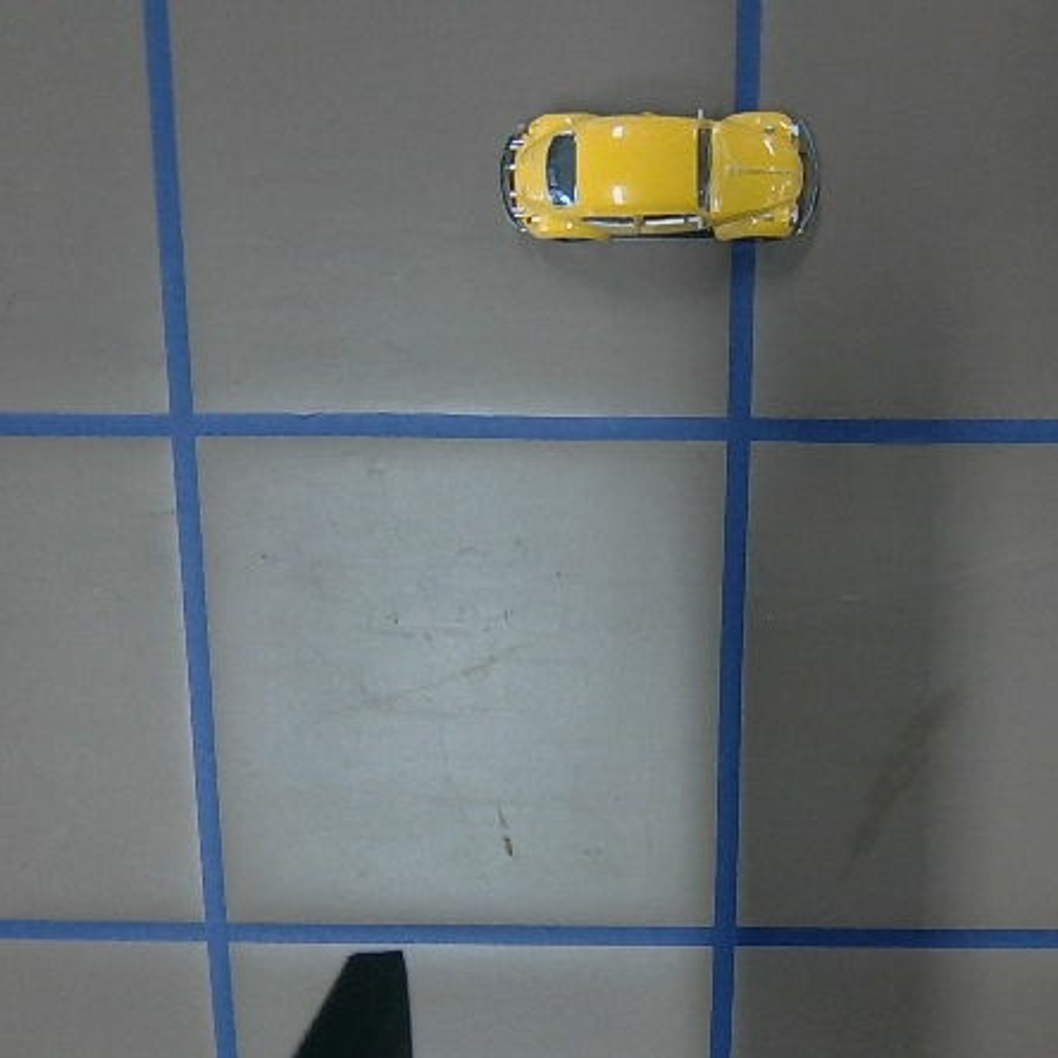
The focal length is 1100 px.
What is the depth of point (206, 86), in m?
0.45
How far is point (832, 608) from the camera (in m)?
0.49
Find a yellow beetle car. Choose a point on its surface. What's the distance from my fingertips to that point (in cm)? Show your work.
Where the fingertips would meet: pixel (737, 972), depth ~ 16.0 cm
Yellow beetle car: pixel (584, 177), depth ~ 42.0 cm
Ahead = object depth - fingertip depth = 42.0 - 16.0 = 26.0 cm
Right of the fingertips ~ -3.8 cm
Down from the fingertips ~ -20.9 cm
Total distance = sqrt(ahead**2 + right**2 + down**2) = sqrt(26.0**2 + (-3.8)**2 + (-20.9)**2) = 33.6 cm
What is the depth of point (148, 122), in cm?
45.2
